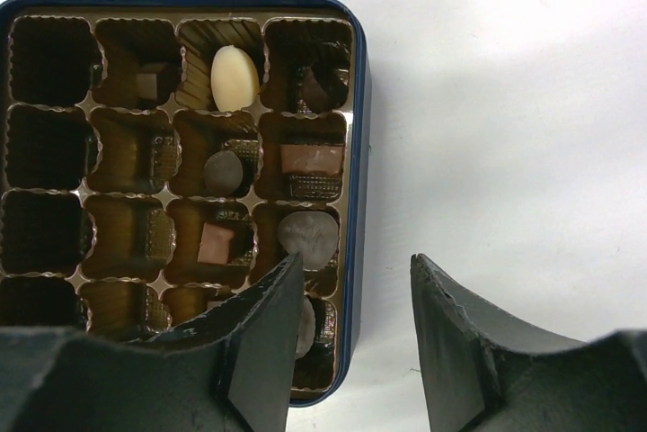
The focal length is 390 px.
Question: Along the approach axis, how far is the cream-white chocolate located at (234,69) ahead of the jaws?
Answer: 4.3 in

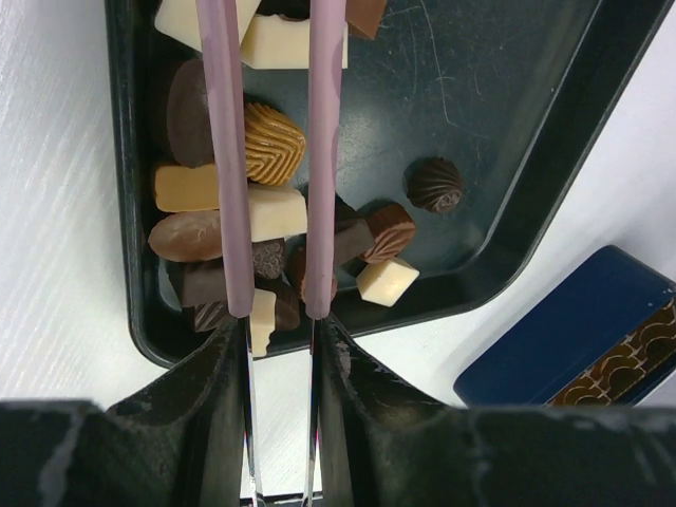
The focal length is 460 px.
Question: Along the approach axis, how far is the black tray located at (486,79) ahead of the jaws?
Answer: 4.9 in

